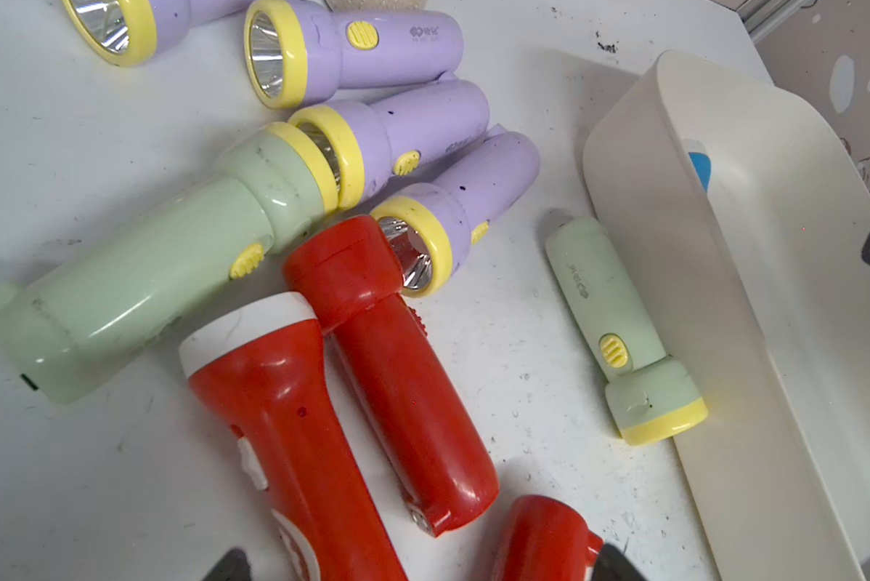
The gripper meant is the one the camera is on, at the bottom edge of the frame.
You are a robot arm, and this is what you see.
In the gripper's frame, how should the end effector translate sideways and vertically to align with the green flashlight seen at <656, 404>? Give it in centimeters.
12.2 cm to the right; 7.5 cm down.
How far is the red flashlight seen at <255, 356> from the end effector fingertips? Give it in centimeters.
~8.6 cm.
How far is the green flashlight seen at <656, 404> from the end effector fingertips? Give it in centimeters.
~19.7 cm.
